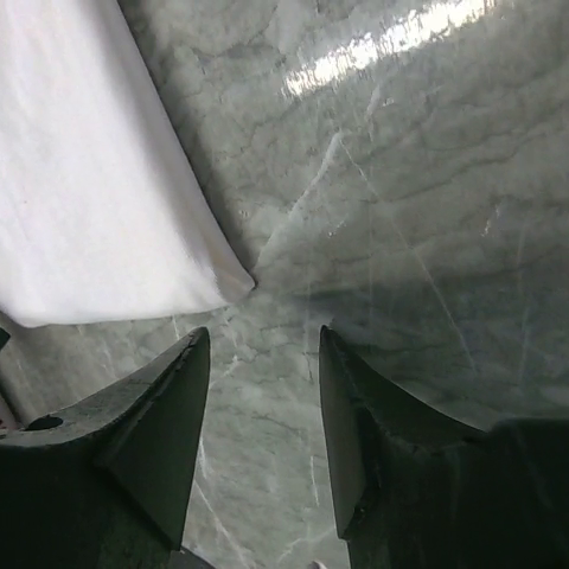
Which way should the end effector shift to line up with the white fabric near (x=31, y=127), left or right?
Answer: left
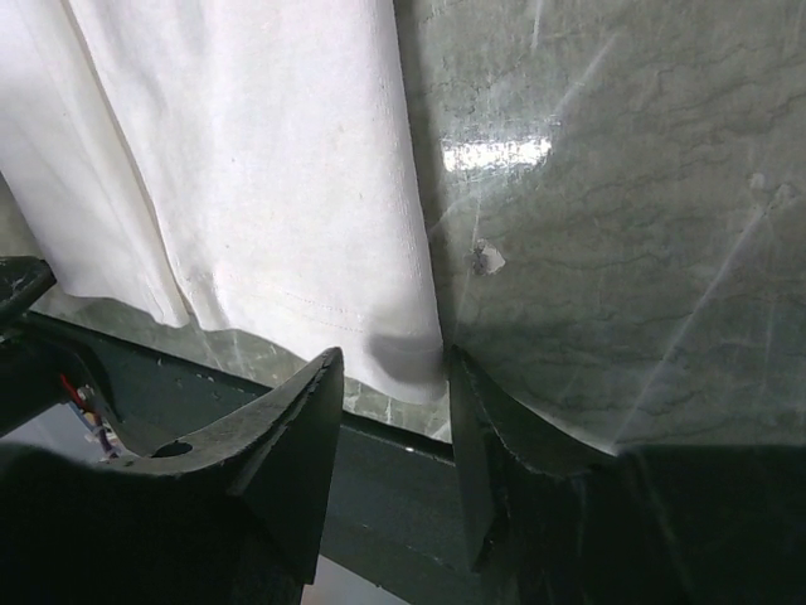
Which way should the end effector shift to line up with the white cloth near (x=258, y=112), left or right?
Answer: left
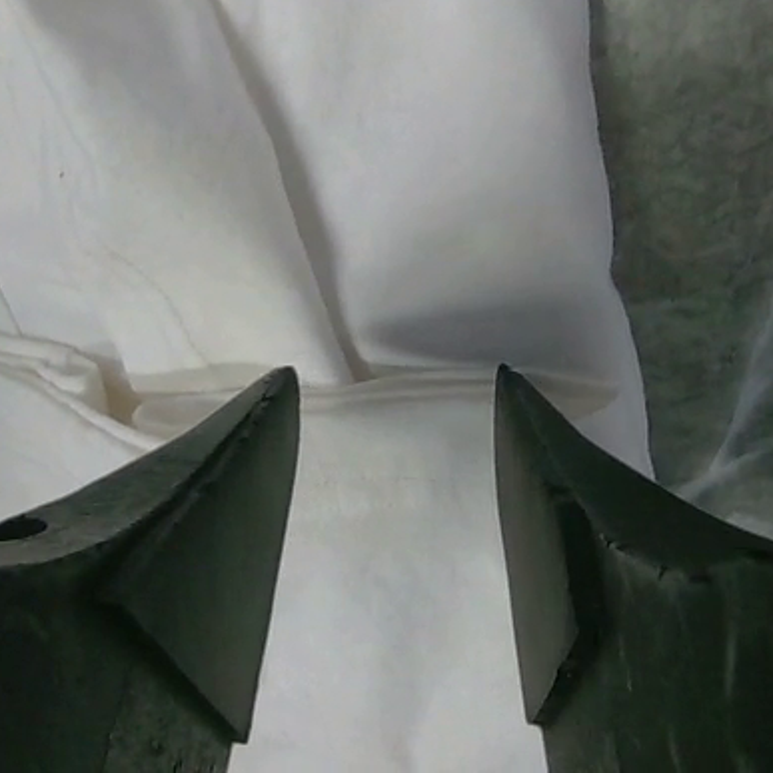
Which way should the end effector shift to line up with the white fabric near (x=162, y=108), left or right?
Answer: left
